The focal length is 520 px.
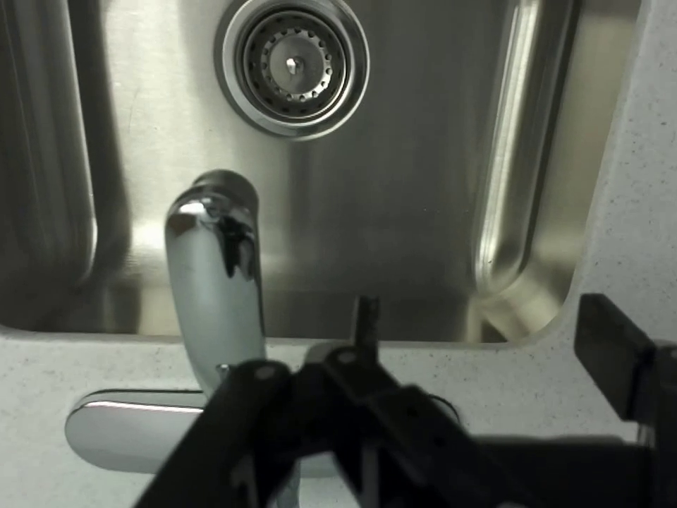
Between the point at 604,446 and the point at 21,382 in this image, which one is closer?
the point at 604,446

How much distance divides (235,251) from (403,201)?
32.2 cm

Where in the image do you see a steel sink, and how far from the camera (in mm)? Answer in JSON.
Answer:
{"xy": [406, 212], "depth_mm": 461}

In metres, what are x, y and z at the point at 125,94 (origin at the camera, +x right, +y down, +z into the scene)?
(-0.166, -0.125, 0.423)

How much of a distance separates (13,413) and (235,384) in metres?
0.306

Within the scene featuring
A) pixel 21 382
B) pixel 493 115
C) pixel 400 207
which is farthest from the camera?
pixel 400 207

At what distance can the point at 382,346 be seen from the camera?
0.338 meters

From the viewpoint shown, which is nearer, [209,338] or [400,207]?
[209,338]

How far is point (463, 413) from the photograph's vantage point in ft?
1.168

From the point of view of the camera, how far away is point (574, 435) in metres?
0.363

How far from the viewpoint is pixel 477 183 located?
17.60 inches

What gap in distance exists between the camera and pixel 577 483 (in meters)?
0.082

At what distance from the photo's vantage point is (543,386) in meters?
0.349

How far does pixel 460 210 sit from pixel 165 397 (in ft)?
0.924

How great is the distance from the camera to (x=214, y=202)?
14.6 cm

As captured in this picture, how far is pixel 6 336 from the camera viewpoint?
326 millimetres

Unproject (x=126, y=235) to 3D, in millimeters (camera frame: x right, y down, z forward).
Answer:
(-181, -16, 460)

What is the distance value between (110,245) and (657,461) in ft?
1.483
